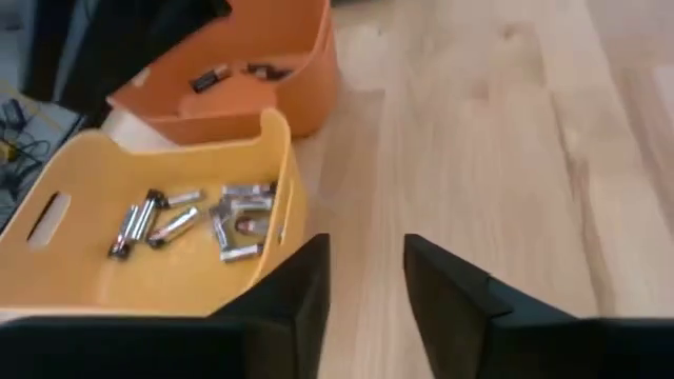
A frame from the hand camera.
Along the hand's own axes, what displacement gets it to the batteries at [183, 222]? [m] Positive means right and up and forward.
[-0.143, -0.067, 0.166]
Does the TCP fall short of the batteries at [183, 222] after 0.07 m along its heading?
Yep
